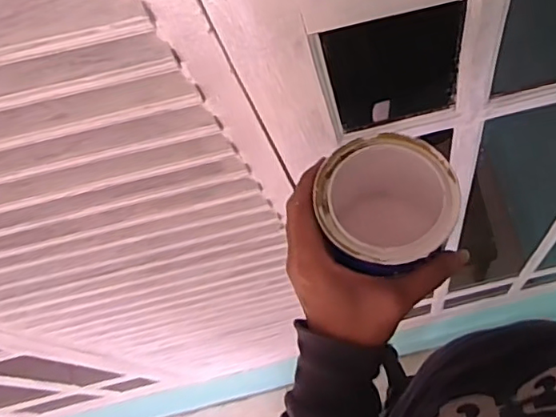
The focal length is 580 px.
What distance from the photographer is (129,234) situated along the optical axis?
2.213 ft

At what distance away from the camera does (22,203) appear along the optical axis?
1.831 ft

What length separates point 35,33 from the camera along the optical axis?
0.380 meters

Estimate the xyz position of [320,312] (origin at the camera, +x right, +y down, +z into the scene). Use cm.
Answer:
(2.9, 6.9, 38.7)

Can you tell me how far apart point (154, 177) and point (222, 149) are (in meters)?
0.072

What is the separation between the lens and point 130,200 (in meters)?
0.592

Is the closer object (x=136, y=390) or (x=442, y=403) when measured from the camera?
(x=442, y=403)

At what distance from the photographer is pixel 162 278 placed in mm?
816

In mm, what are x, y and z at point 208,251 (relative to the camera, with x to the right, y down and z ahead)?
(-86, 56, 778)

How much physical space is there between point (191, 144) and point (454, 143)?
0.277m

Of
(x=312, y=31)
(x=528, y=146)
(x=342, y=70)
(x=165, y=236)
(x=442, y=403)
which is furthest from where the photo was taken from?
(x=528, y=146)

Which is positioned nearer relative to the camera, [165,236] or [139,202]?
[139,202]

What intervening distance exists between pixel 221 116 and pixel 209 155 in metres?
0.058

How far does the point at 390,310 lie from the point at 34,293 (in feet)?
1.814

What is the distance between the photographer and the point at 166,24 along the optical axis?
15.33 inches

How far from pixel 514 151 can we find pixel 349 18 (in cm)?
138.4

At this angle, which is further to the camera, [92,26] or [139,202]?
[139,202]

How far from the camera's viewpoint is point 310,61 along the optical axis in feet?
1.439

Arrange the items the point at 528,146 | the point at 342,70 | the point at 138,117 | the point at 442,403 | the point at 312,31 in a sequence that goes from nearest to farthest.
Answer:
the point at 442,403, the point at 312,31, the point at 138,117, the point at 342,70, the point at 528,146

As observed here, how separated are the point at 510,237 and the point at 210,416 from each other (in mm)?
1340

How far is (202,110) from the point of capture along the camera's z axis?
1.580 ft

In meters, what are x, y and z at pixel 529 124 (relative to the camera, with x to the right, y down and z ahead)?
(0.706, -0.239, 1.533)

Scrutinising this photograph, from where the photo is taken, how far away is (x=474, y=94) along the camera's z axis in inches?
20.31
